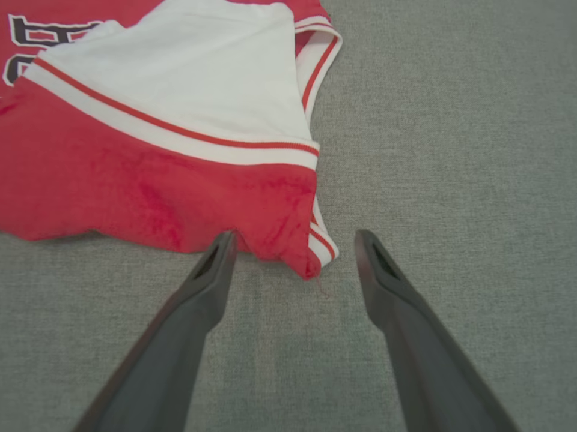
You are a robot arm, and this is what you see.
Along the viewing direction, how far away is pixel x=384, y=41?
Around 20.4 centimetres.
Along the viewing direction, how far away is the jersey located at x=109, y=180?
Around 14.2 centimetres.
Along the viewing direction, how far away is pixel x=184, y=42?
Around 16.4 centimetres.
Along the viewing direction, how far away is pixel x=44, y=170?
Around 13.7 centimetres.
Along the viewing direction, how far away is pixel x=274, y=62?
Around 17.3 centimetres.
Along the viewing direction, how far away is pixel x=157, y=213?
Around 14.5 centimetres.
